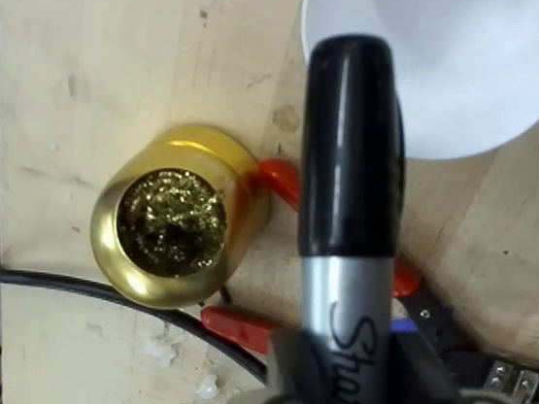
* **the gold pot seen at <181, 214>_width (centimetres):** 8.4
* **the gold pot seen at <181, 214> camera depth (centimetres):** 29.5
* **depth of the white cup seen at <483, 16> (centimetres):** 24.7
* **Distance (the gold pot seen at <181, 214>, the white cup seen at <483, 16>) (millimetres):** 133
